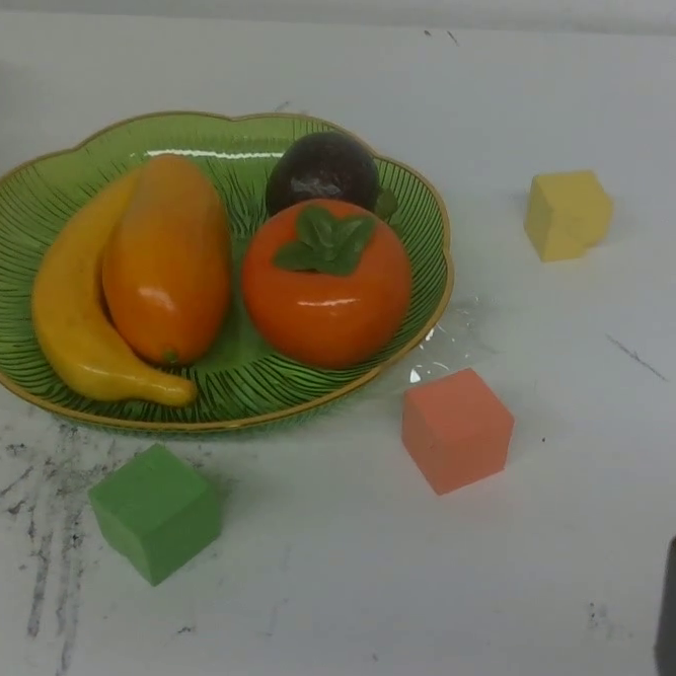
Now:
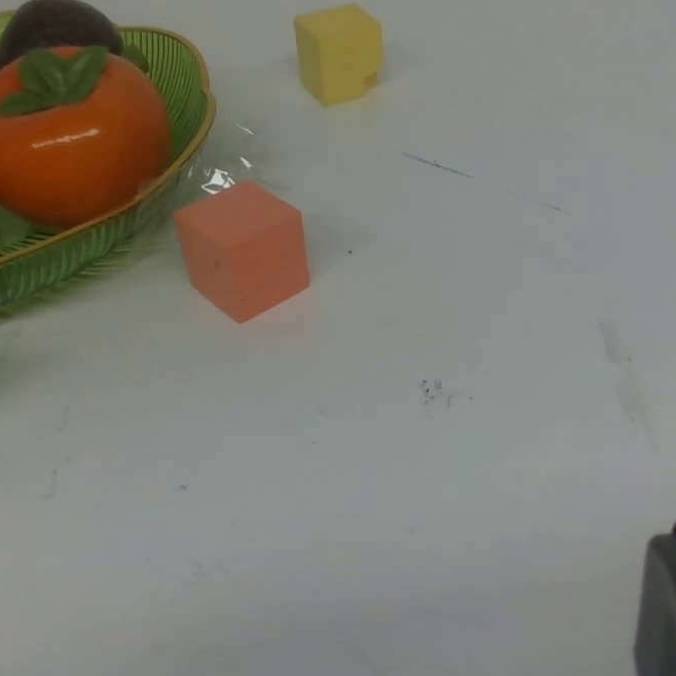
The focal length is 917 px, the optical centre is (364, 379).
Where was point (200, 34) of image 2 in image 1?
[437, 141]
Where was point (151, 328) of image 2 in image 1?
[363, 481]
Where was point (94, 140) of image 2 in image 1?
[349, 308]
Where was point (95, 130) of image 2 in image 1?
[352, 299]
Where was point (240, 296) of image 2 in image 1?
[445, 474]
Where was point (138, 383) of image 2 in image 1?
[348, 538]
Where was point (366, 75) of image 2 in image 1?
[587, 241]
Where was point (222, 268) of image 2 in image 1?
[438, 455]
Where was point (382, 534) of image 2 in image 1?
out of view
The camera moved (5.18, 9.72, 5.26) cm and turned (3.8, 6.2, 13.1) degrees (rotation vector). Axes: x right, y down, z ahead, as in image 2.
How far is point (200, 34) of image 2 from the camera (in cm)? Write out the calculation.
In image 1: (437, 141)
Lens distortion: small
Corrected for the turn = (437, 141) rotated by (-3.8, -6.2, -13.1) degrees = (290, 205)
Disparity in y = 205 - 34 = 171 px
Pixels from centre = 205 - 379 = -174 px
Depth = (focal length * move down - pixels from centre * move ahead) / disparity = (917 * 9.72 - (-174) * 5.26) / 171 = (8913.24 - (-915.24)) / 171 = 9828.48 / 171 = 57.5 cm
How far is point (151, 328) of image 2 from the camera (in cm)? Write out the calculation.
In image 1: (363, 481)
Lens distortion: small
Corrected for the turn = (363, 481) rotated by (-3.8, -6.2, -13.1) degrees = (294, 552)
Disparity in y = 552 - 328 = 224 px
Pixels from centre = 552 - 379 = 173 px
Depth = (focal length * move down - pixels from centre * move ahead) / disparity = (917 * 9.72 - 173 * 5.26) / 224 = (8913.24 - 909.98) / 224 = 8003.26 / 224 = 35.7 cm
